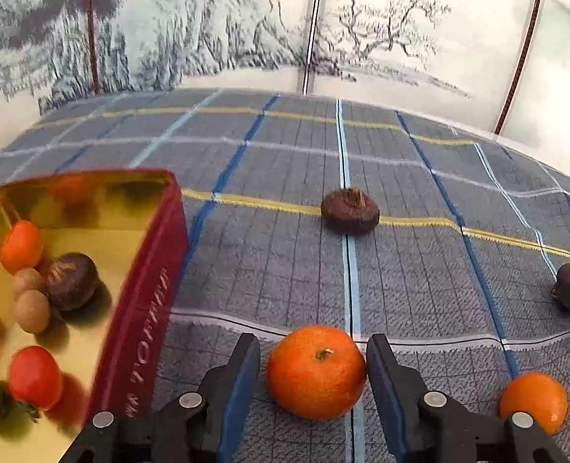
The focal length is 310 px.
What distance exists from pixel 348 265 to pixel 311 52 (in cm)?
56.1

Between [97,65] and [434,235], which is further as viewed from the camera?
[97,65]

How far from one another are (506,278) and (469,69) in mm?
596

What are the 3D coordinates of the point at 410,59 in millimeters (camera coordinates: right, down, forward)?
(259, -387, 553)

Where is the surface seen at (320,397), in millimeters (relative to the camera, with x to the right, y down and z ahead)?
(12, 58, 95)

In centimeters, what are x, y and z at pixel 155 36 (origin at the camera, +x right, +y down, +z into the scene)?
(-28.4, -42.3, 51.8)

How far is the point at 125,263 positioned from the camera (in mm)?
178

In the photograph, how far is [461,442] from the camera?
49mm

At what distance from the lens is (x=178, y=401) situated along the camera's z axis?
2.82 inches

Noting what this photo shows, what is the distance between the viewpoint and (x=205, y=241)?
0.650 feet

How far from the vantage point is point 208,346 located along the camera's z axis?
140mm

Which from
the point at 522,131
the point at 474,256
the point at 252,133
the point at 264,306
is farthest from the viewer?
the point at 522,131

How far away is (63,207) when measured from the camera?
7.22 inches

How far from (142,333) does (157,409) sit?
36 mm

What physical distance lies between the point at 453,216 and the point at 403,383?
21.1 centimetres

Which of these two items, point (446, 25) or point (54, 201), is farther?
point (446, 25)

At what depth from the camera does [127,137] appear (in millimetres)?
333

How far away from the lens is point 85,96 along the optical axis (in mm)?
575

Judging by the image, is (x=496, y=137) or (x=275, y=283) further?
(x=496, y=137)

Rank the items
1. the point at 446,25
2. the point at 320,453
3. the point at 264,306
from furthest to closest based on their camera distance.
the point at 446,25
the point at 264,306
the point at 320,453

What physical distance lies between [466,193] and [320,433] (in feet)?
0.914

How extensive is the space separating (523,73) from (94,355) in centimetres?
89.0

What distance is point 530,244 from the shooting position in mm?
226
